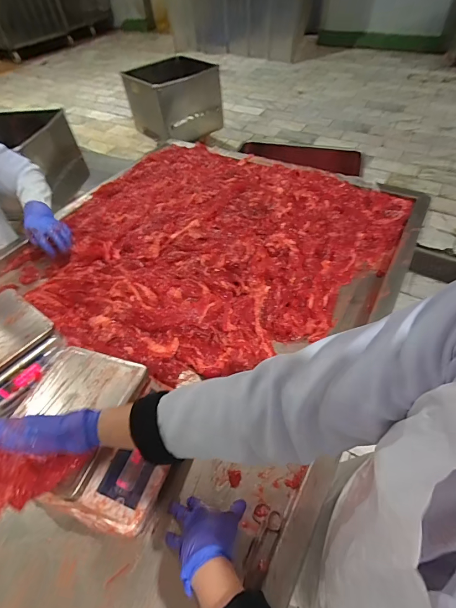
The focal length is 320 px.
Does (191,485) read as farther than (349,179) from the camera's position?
No

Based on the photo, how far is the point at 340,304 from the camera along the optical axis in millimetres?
769

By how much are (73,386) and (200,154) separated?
3.240 feet

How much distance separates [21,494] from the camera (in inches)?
15.43

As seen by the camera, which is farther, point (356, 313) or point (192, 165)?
point (192, 165)

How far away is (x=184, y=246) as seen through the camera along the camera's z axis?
33.94 inches

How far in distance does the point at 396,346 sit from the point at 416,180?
2.68 meters

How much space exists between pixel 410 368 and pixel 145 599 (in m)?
0.50

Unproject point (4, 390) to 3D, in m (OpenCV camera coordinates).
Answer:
(-0.442, 0.170, 0.628)

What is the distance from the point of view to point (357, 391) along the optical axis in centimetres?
26.3

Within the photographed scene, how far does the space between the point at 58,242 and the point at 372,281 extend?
2.616ft

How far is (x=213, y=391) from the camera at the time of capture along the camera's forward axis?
34.8 centimetres

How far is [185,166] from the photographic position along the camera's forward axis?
3.752 ft

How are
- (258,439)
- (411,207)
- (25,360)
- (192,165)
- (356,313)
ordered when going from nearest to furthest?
(258,439), (25,360), (356,313), (411,207), (192,165)

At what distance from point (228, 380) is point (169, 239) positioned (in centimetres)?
60.1

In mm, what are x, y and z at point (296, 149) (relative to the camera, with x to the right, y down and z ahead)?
(346, -780, 1611)

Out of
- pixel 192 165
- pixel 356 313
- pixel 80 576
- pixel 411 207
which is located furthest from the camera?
pixel 192 165

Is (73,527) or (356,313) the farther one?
(356,313)

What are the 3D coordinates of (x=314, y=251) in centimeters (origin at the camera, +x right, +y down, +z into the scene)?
(23.9, -14.6, 87.6)

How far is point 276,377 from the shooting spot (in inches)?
12.85

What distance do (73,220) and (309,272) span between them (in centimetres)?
71.6

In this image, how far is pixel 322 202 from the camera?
38.21 inches

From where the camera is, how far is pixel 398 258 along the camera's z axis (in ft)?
2.58
